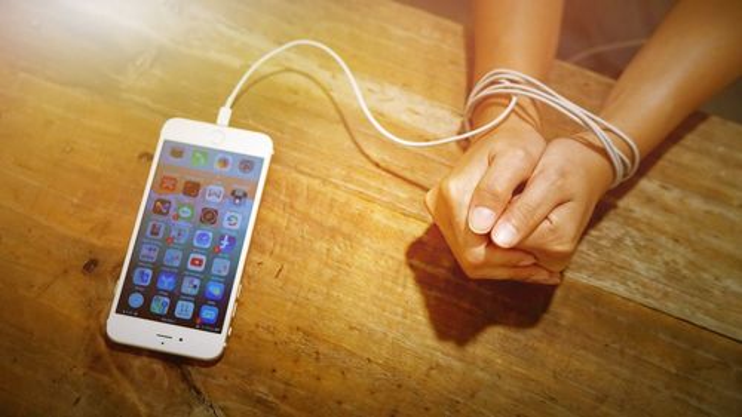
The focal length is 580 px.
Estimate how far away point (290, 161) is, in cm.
35.8
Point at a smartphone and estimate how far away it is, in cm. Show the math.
Position in the image: (192, 241)
Edge pixels: (159, 350), (224, 128)
Apparent span = sqrt((224 - 159)**2 + (350 - 128)**2) = 231 px
Actual span ~ 13.3 cm
Distance from the camera = focal length * actual span / apparent span = 580 * 13.3 / 231 = 33.4 cm
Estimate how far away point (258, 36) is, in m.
0.387
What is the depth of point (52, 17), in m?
0.380
